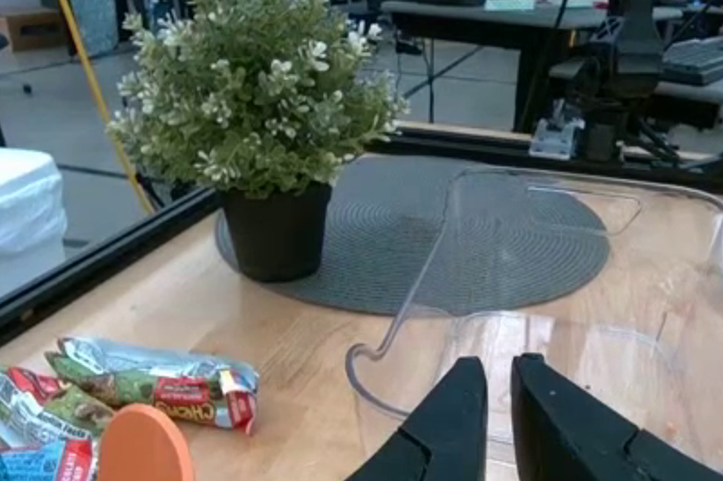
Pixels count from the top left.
pointing at the potted plant: required horizontal and vertical move
(Unit: m) Answer: Left 0.123 m and up 0.026 m.
what's the in-plane offset to the wrapper near (199,386) from the tool tip's line
(Unit: m) Answer: Left 0.139 m and down 0.109 m.
find the forward offset of the wrapper near (199,386) from the fingertips along the approach axis
(Unit: m) Answer: Around 0.177 m.
